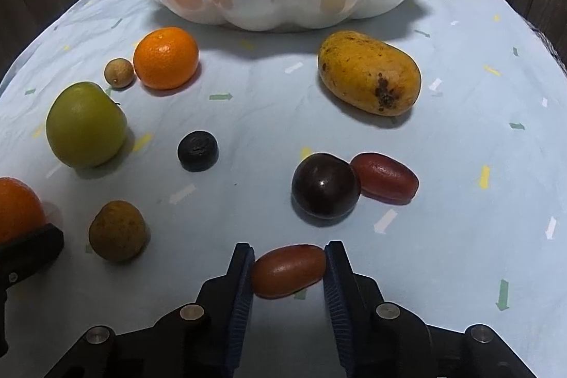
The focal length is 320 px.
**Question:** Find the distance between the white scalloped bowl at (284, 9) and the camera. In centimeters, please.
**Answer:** 18.4

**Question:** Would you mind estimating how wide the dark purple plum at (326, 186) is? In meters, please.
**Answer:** 0.028

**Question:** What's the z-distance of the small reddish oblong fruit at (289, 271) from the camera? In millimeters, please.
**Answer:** 109

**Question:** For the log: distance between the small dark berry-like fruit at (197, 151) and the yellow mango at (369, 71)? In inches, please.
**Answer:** 3.7

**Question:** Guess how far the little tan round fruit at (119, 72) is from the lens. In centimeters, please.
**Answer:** 19.1

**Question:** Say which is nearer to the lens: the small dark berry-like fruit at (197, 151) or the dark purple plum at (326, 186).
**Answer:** dark purple plum

